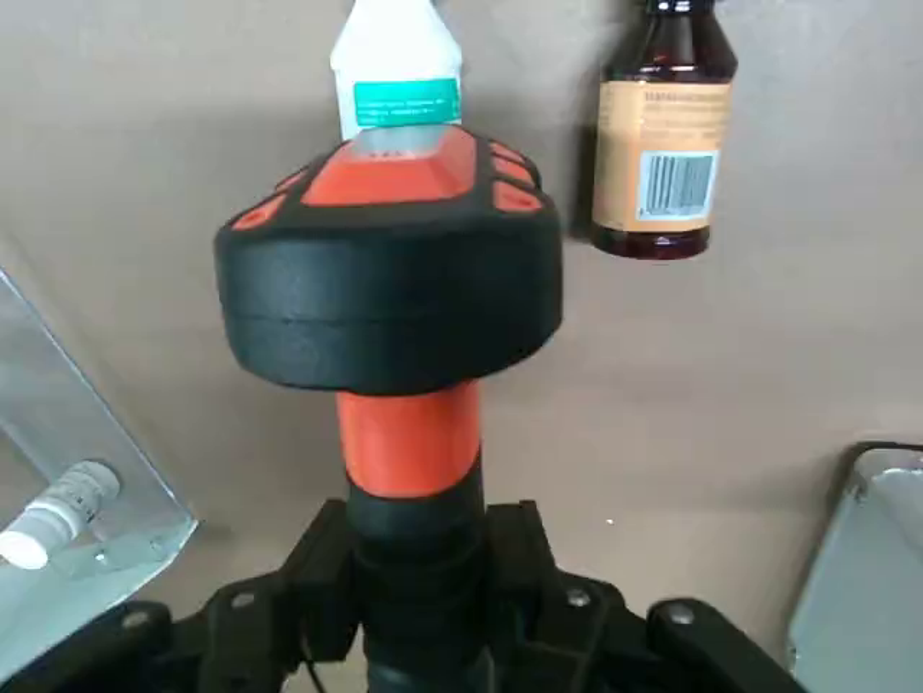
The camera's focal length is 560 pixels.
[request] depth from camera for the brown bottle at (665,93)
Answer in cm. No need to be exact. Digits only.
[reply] 18
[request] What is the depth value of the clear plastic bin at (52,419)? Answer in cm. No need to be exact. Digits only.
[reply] 32
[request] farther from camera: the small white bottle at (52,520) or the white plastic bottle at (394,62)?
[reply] small white bottle
